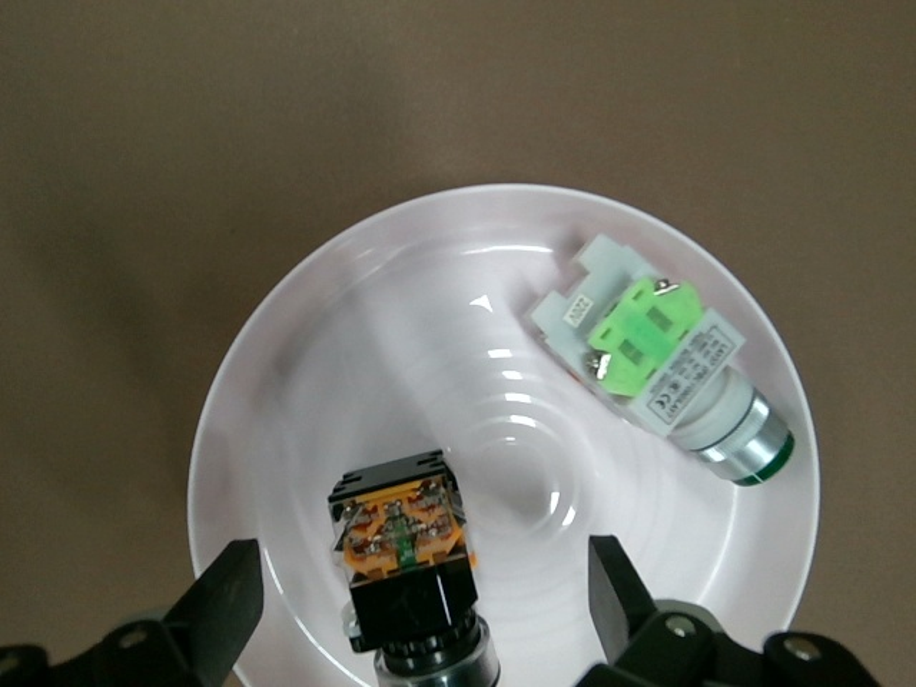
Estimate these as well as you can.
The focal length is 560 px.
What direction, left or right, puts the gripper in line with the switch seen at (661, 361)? Pretty sure it's right.
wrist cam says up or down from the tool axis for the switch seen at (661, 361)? Up, in the image.
